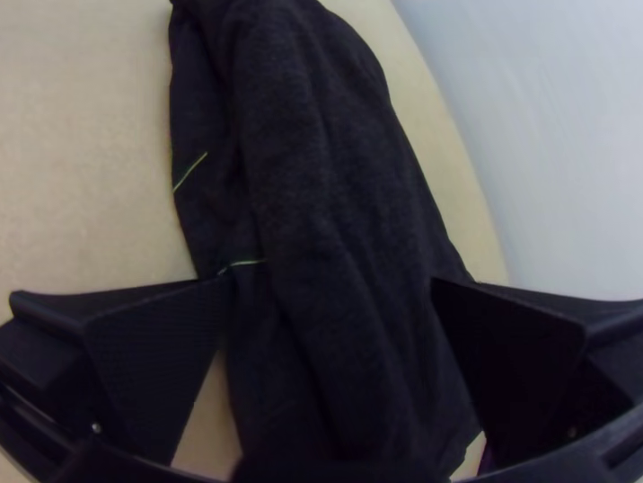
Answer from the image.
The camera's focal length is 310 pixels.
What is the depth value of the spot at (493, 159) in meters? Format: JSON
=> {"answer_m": 0.375}
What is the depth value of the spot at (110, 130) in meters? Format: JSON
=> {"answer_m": 0.102}
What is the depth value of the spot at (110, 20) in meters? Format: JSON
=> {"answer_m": 0.099}
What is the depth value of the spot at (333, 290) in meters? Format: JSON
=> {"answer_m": 0.115}
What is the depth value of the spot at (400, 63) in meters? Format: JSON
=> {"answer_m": 0.298}
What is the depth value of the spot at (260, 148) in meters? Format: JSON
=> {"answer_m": 0.111}
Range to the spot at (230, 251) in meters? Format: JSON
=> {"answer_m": 0.117}
